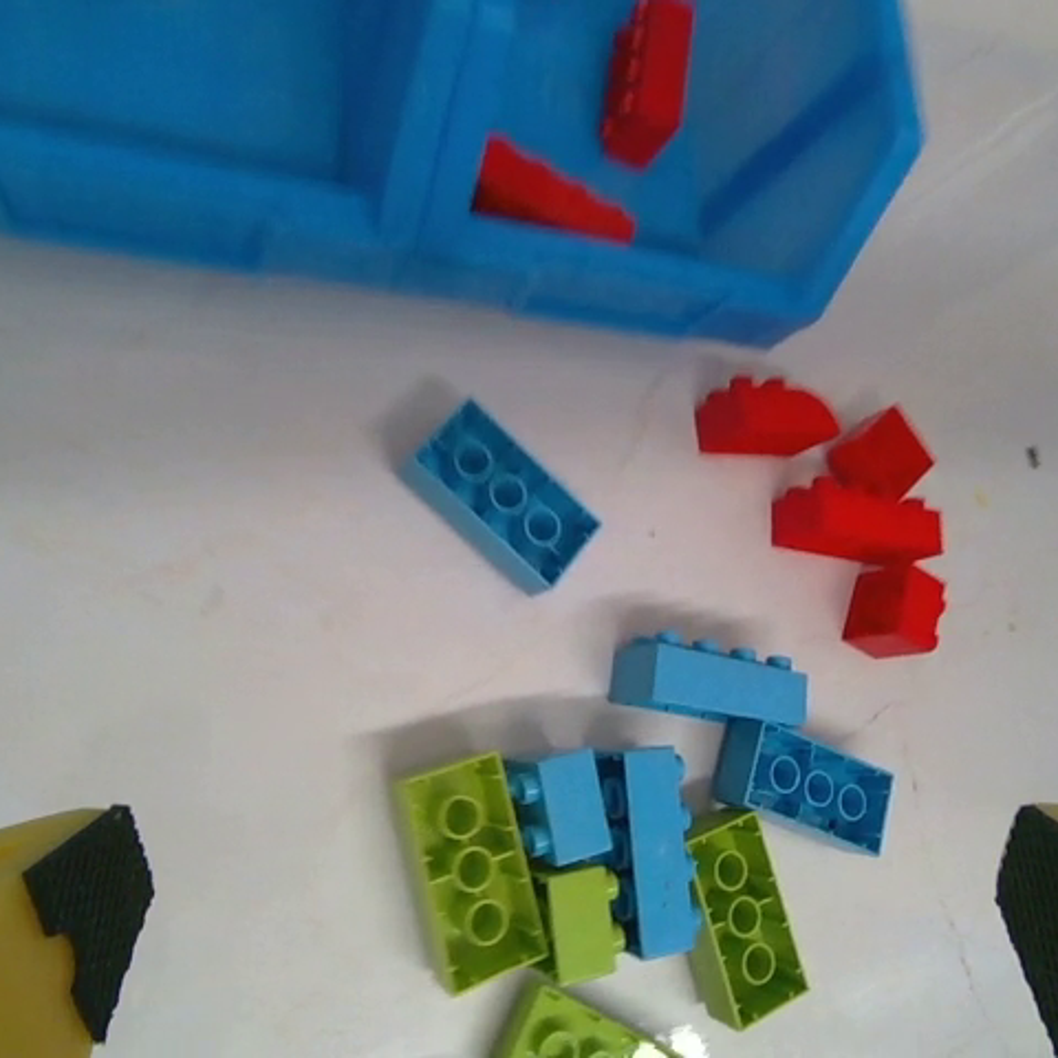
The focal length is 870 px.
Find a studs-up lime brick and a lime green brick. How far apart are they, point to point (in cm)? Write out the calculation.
Studs-up lime brick: at (466, 843), depth ~ 26.5 cm
Lime green brick: at (587, 937), depth ~ 25.9 cm
Difference in the image plane ~ 4.5 cm
Depth difference = 26.5 - 25.9 = 0.6 cm
Total distance = sqrt(difference in the image plane**2 + depth difference**2) = sqrt(4.5**2 + 0.6**2) = 4.5 cm
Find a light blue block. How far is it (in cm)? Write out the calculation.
Position in the image: (662, 673)
Opposite edges: (616, 662), (804, 698)
Span in pixels = sqrt((804 - 616)**2 + (698 - 662)**2) = 191 px
True span ~ 6.9 cm
Depth = focal length * true span / span in pixels = 870 * 6.9 / 191 = 31.4 cm
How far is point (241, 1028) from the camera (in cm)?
24.4
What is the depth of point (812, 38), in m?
0.315
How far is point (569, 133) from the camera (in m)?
0.358
